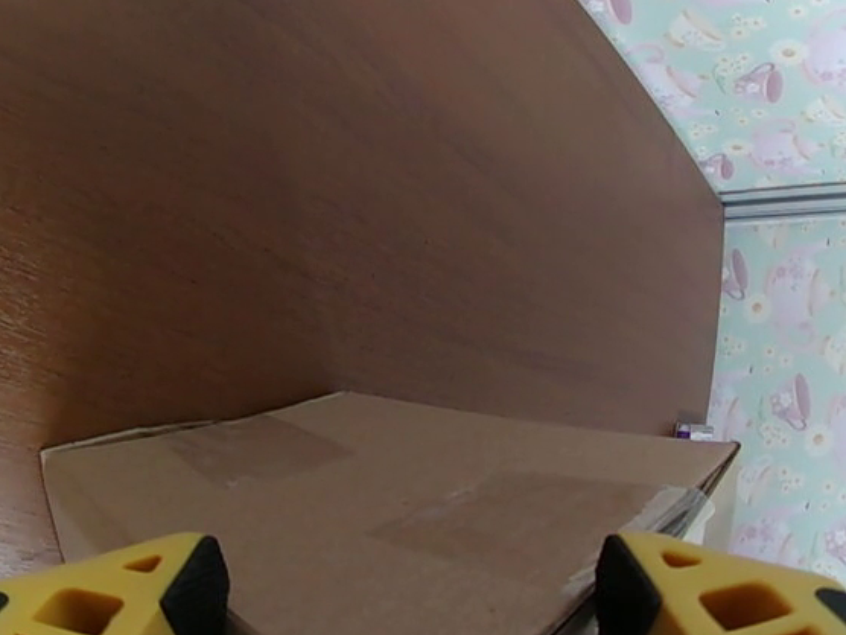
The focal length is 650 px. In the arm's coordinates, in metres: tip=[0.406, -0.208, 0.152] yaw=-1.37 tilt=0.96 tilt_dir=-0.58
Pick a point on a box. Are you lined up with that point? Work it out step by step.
Box: at (411, 545)
Spot straight below the gripper: (111, 429)
Error right in the picture ≈ 0.017 m
Error up in the picture ≈ -0.008 m
Picture right, in the arm's axes = (cos(yaw), sin(yaw)) = (cos(-1.37), sin(-1.37)) = (0.199, -0.980)
Picture up, in the arm's axes = (-sin(yaw), cos(yaw)) = (0.980, 0.199)
Move = error right * picture right + error up * picture up = 0.017 * (0.199, -0.980) + (-0.008) * (0.980, 0.199) = (-0.004, -0.018) m
Target = tip + move = (0.406, -0.208) + (-0.004, -0.018) = (0.402, -0.226) m
Length of the move = sqrt((-0.004)^2 + (-0.018)^2) = 0.018 m
Lined up (within 0.02 m)? 0.018 < 0.02, so yes
